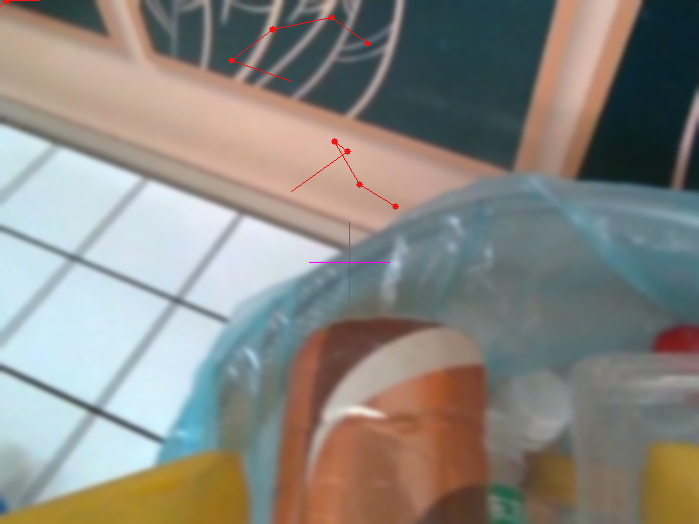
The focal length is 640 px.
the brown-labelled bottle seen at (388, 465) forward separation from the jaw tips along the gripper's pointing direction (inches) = 2
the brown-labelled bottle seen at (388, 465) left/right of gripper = left
